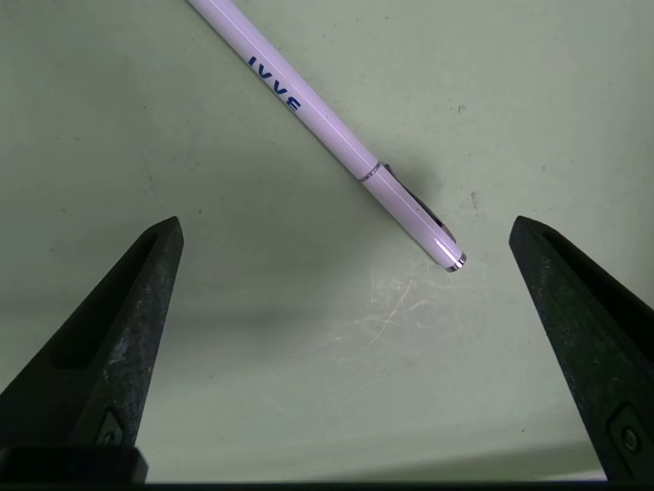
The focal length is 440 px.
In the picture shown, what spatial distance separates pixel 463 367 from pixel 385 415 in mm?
36

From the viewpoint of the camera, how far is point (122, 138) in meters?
0.133

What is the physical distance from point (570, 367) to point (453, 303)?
74 mm

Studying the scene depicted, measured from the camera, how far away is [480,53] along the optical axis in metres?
0.154

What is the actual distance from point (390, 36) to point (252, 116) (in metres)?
0.053

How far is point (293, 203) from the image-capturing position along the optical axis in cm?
14.9

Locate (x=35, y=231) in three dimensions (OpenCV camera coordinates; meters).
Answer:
(-0.091, -0.004, 0.132)

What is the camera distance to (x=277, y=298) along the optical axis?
0.154 metres

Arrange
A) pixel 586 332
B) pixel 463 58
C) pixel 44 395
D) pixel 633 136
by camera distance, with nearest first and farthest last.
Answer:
pixel 44 395
pixel 586 332
pixel 463 58
pixel 633 136

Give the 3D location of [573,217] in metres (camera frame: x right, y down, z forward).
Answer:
(0.096, -0.011, 0.175)

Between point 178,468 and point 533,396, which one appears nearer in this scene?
point 178,468

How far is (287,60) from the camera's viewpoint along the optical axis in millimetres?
139

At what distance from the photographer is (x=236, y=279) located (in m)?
0.149

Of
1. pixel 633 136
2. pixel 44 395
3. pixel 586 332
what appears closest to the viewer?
pixel 44 395

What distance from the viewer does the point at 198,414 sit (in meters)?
0.156

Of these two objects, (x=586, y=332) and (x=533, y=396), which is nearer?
(x=586, y=332)

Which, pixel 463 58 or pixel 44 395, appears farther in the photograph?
pixel 463 58

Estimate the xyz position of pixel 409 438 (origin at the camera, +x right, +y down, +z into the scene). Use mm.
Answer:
(32, 77, 177)

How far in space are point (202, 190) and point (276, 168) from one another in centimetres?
2.5

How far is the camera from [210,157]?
14.0 centimetres

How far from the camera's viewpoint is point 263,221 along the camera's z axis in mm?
148

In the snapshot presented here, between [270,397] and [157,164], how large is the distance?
0.091 metres

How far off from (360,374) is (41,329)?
11.1cm
